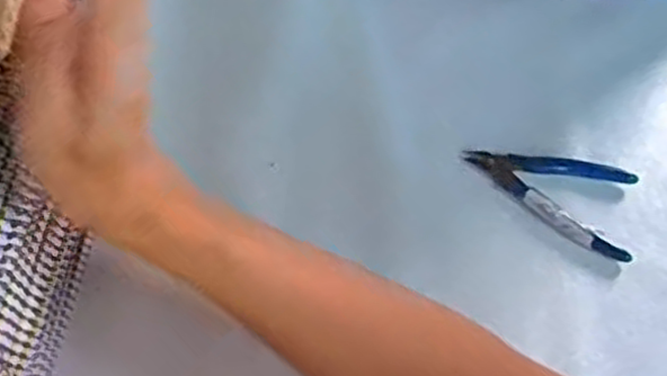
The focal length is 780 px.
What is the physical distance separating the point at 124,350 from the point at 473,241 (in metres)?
0.253

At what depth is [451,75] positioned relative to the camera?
24.15 inches

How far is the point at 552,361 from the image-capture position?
53.6 cm

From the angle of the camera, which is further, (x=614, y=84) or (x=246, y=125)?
(x=614, y=84)

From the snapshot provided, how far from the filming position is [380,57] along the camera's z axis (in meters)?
0.619

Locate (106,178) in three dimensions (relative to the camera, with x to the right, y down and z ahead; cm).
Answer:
(-8.7, -0.4, 28.8)

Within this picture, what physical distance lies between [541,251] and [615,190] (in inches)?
3.23

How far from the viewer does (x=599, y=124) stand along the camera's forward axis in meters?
0.626

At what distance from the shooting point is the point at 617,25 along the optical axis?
68.5cm

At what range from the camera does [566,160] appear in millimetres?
603

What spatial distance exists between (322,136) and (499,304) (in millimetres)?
171

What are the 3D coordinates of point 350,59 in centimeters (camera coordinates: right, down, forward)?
(1.3, -10.3, 61.9)

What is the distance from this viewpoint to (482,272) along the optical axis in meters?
0.554

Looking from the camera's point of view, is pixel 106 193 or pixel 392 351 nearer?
pixel 106 193

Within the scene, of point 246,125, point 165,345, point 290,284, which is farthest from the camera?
point 246,125

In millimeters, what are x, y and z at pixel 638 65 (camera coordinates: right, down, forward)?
(245, -101, 665)

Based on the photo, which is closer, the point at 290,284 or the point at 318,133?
the point at 290,284

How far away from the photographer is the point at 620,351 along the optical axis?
544 millimetres

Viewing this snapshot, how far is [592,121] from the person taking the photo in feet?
2.051

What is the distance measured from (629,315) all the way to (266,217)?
0.252m

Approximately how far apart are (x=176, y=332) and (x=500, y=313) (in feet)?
0.715

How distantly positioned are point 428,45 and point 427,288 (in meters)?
0.196

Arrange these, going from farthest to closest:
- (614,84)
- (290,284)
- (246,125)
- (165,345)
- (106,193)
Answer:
1. (614,84)
2. (246,125)
3. (165,345)
4. (290,284)
5. (106,193)
